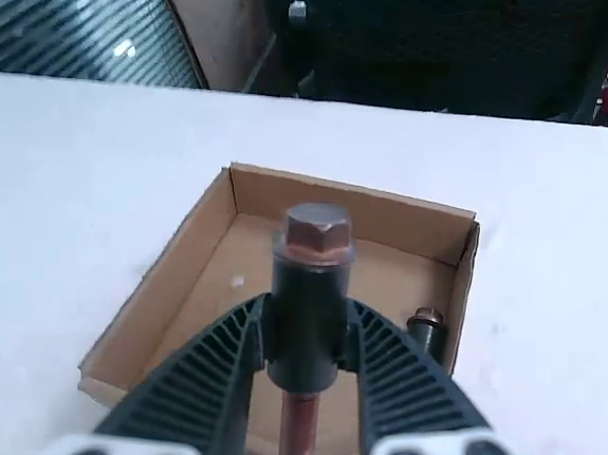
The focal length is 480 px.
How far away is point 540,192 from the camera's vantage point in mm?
333

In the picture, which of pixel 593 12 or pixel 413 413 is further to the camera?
pixel 593 12

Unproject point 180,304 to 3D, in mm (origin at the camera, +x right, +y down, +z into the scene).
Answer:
(-73, 45, 284)

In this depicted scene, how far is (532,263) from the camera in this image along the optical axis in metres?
0.293

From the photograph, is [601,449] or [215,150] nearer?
[601,449]

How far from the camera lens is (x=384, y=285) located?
285 millimetres

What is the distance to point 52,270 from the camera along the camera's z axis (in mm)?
325

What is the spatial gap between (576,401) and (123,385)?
0.231m

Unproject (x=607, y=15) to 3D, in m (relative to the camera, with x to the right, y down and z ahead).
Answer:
(0.352, -0.247, 0.539)

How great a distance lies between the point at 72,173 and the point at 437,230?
293 millimetres

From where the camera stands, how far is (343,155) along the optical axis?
380mm

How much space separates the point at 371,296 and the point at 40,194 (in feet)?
0.889

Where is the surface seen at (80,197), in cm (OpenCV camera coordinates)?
(-17.0, -2.2, 37.3)

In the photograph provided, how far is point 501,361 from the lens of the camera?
0.252 metres

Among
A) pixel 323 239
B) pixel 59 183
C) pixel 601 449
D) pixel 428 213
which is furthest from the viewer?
pixel 59 183

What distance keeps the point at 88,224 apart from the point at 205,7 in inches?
31.71

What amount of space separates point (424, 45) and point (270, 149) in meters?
0.346

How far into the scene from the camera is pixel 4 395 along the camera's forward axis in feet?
0.874

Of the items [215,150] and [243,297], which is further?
[215,150]

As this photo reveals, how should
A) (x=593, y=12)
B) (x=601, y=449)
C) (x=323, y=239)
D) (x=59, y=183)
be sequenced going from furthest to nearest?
(x=593, y=12) > (x=59, y=183) > (x=601, y=449) > (x=323, y=239)

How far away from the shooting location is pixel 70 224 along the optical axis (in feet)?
1.163

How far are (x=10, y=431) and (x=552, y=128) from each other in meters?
0.418

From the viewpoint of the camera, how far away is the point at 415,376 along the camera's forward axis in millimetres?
96
